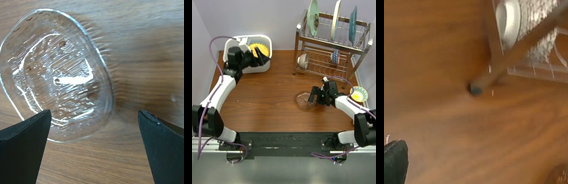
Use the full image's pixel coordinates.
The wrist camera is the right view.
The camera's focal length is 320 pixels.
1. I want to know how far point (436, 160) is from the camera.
41.8 centimetres
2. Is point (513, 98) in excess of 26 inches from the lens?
No
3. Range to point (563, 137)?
53.4 centimetres
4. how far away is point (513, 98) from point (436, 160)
16.7 centimetres
